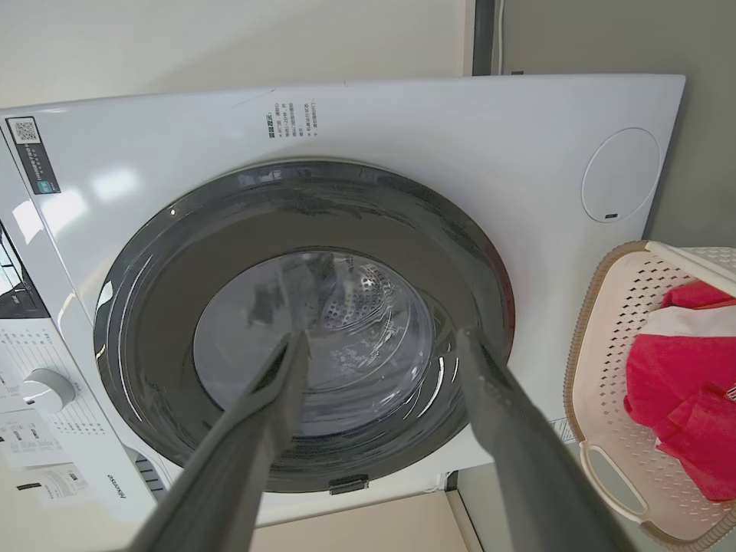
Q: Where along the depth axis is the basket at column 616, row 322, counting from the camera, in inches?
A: Looks like 17.1 in.
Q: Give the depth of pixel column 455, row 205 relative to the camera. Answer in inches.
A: Roughly 14.6 in from the viewpoint.
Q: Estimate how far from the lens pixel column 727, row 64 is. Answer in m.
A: Pixel column 727, row 64 sits about 0.361 m away.
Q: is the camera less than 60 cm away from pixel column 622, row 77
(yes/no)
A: Yes.
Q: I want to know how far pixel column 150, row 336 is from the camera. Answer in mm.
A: Roughly 408 mm.
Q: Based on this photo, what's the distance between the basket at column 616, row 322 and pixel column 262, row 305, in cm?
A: approx 42.7 cm
